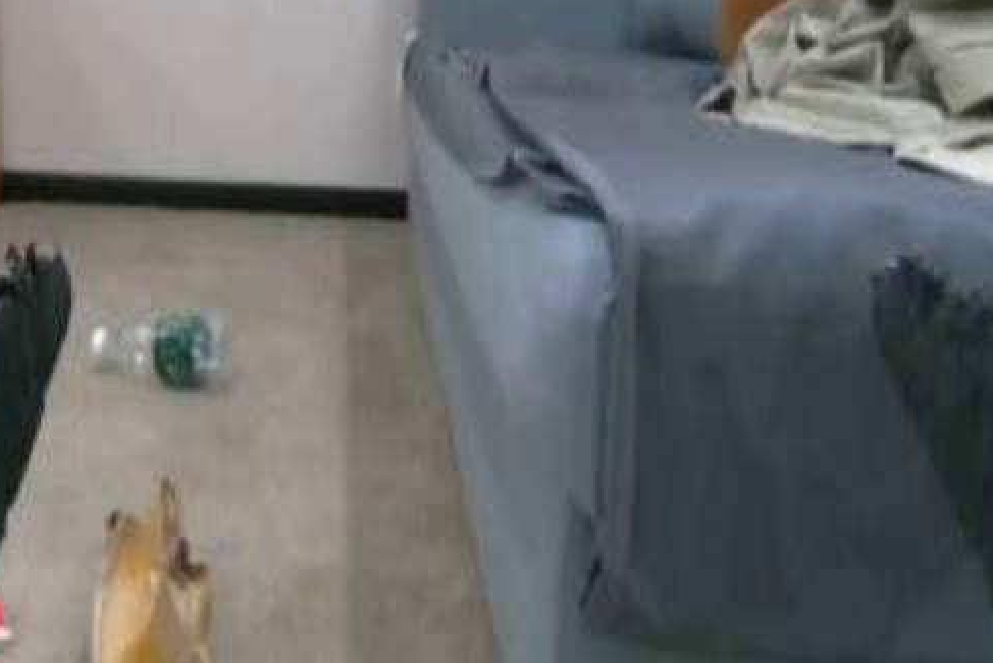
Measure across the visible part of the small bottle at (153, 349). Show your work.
True size ≈ 17.5 cm
Edge pixels: (90, 349), (223, 349)
Size in the image = 223 - 90 = 133 px
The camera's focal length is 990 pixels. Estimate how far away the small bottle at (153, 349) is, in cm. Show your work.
Distance = focal length * true size / size in the image = 990 * 17.5 / 133 = 130.3 cm
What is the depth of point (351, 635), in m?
0.82
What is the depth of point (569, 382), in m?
0.53
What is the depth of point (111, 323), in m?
1.42
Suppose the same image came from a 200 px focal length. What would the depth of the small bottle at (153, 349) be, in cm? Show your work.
Distance = focal length * true size / size in the image = 200 * 17.5 / 133 = 26.3 cm
